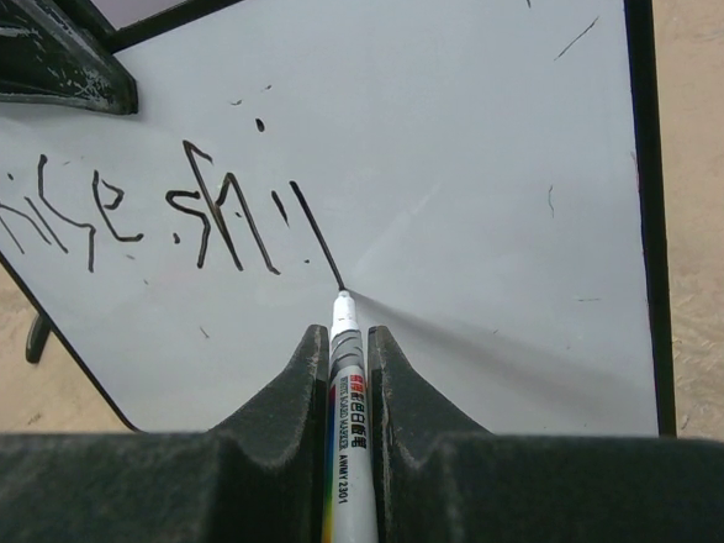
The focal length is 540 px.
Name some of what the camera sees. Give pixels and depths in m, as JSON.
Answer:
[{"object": "white marker", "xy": [350, 433], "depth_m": 0.103}]

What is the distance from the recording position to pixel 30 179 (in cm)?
23.1

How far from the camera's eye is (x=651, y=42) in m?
0.13

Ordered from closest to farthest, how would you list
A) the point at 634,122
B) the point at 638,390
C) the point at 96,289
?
the point at 634,122
the point at 638,390
the point at 96,289

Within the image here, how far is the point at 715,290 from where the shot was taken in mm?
260

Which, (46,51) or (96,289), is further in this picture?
(96,289)

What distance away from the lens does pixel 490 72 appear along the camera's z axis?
0.479 feet

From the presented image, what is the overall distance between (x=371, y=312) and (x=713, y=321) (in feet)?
0.55

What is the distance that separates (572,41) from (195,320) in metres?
0.19

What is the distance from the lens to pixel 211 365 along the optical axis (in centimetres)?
26.3

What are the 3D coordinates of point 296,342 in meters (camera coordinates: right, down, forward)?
(-0.028, 0.031, 0.232)

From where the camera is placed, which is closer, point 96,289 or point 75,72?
point 75,72

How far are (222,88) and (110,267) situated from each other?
0.12 m

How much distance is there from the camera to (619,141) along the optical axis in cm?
14.5

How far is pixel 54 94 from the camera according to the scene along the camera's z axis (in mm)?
186

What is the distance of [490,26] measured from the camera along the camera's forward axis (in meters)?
0.14

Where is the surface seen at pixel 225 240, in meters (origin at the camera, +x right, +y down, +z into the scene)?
(-0.054, -0.012, 0.212)

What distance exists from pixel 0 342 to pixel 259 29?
0.48 m
